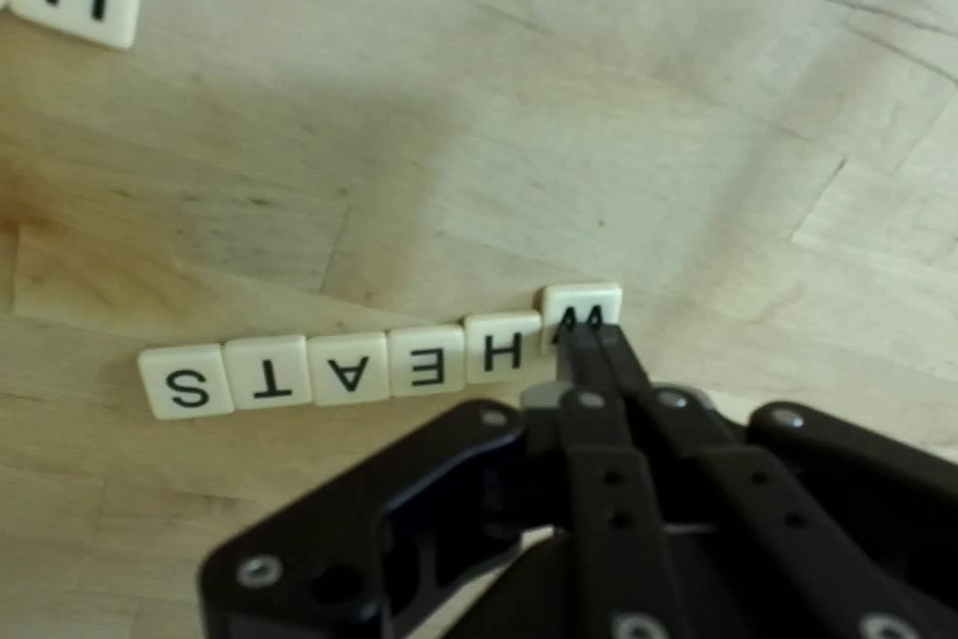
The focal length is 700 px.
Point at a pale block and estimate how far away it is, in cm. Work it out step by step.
Position in the image: (263, 360)
Edges: (228, 376), (307, 368)
Size in the image = sqrt((307 - 228)^2 + (376 - 368)^2) = 79 px
Physical size: about 1.8 cm
Distance from the camera = focal length * physical size / size in the image = 700 * 1.8 / 79 = 15.9 cm
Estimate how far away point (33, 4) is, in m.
0.115
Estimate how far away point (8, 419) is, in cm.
16.4
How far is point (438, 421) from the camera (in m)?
0.119
